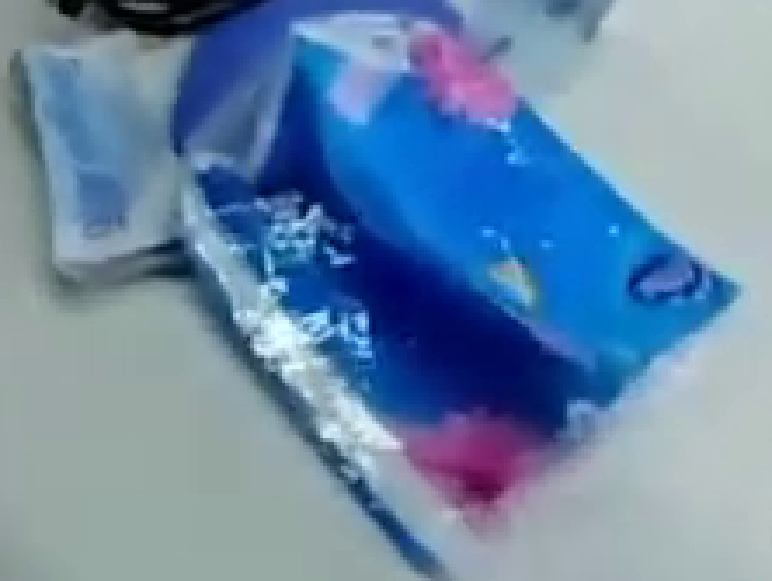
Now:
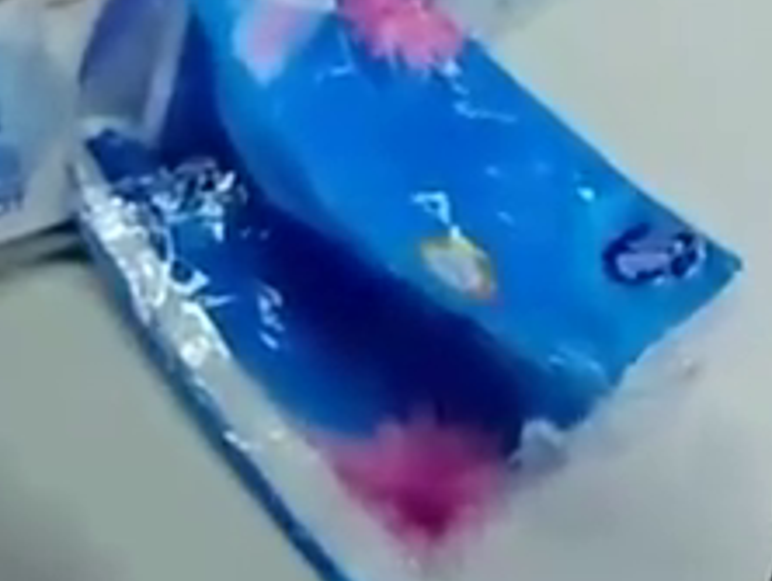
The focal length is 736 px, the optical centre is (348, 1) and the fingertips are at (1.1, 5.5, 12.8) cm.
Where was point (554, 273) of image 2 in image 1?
[588, 293]
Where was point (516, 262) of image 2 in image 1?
[557, 283]
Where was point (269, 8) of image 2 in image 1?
[358, 68]
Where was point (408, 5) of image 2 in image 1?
[472, 70]
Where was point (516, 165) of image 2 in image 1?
[559, 206]
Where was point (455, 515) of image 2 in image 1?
[507, 488]
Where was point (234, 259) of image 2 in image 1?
[324, 278]
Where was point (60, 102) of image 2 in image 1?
[153, 136]
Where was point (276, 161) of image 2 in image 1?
[370, 197]
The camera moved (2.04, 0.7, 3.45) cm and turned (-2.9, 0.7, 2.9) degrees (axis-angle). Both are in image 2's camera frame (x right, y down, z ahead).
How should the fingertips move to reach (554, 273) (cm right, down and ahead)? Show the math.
In image 1: (588, 293)
Lens distortion: too large to triangulate
Estimated depth: about 13.9 cm
Right of the camera: about 4.2 cm
Down from the camera: about 5.5 cm
Offset = (right, down, depth) - fingertips = (4.2, 5.5, 13.9) - (1.1, 5.5, 12.8) = (3.1, 0.0, 1.1) cm
Would the fingertips close on that exact spot? maybe
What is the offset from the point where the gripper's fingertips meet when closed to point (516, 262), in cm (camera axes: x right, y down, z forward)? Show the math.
In image 1: (557, 283)
Lens distortion: too large to triangulate
Estimated depth: about 14.1 cm
Right of the camera: about 3.4 cm
Down from the camera: about 5.3 cm
Offset = (right, down, depth) - fingertips = (3.4, 5.3, 14.1) - (1.1, 5.5, 12.8) = (2.3, -0.2, 1.3) cm
Would the fingertips close on that exact spot? maybe
